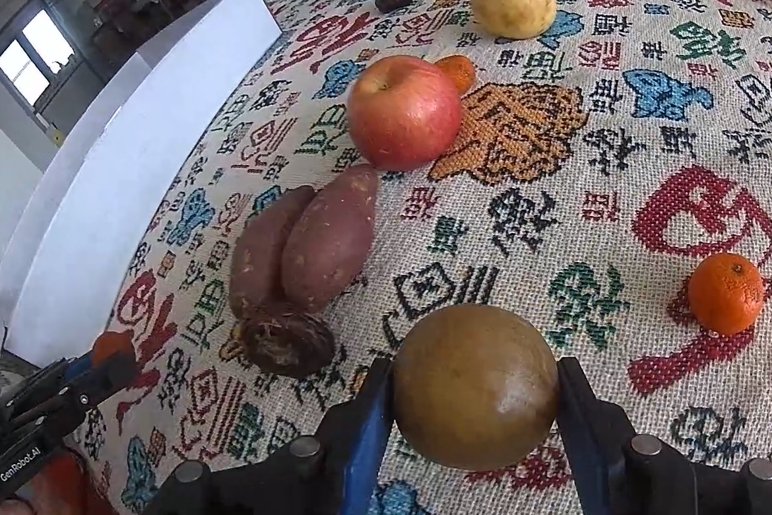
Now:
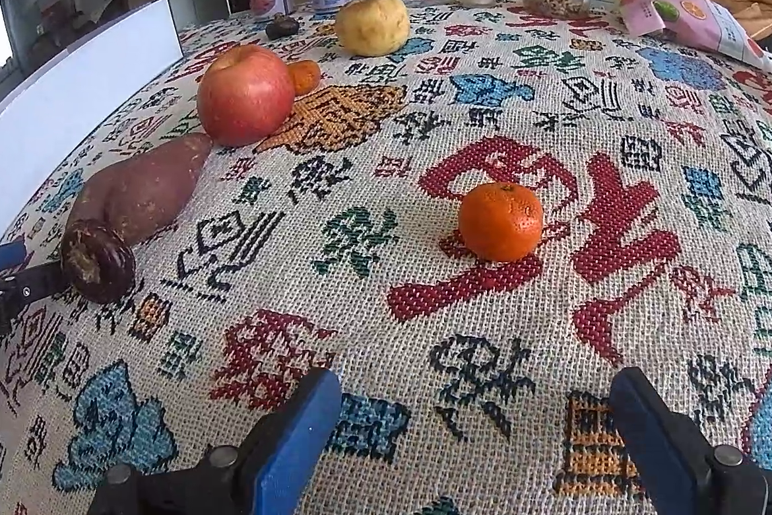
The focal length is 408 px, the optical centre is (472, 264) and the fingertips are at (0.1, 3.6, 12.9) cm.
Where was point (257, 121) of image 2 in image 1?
[430, 149]
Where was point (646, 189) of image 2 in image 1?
out of view
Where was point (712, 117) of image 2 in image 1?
out of view
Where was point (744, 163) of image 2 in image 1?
out of view
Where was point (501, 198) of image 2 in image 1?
[735, 282]
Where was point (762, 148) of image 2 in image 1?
out of view
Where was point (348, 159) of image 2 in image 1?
[548, 194]
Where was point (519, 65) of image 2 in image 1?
[684, 53]
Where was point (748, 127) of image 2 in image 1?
out of view
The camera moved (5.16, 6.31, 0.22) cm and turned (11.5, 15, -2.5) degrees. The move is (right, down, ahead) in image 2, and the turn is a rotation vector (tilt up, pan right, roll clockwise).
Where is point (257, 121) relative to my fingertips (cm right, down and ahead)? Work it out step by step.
In image 1: (430, 149)
Lens distortion: too large to triangulate
Estimated depth ~ 20.7 cm
Right of the camera ~ -12.8 cm
Down from the camera ~ -8.5 cm
From the fingertips = (right, down, depth) - fingertips = (-12.8, -8.5, 20.7) - (0.1, 3.6, 12.9) = (-12.9, -12.1, 7.8) cm
Would closing now pinch that exact spot? no
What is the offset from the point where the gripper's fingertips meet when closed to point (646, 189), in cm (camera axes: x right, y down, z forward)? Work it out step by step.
In image 1: out of view, so can't triangulate
Estimated depth ~ 19.0 cm
Right of the camera ~ 8.8 cm
Down from the camera ~ -3.8 cm
From the fingertips = (right, down, depth) - fingertips = (8.8, -3.8, 19.0) - (0.1, 3.6, 12.9) = (8.7, -7.4, 6.1) cm
Would closing now pinch that exact spot? no
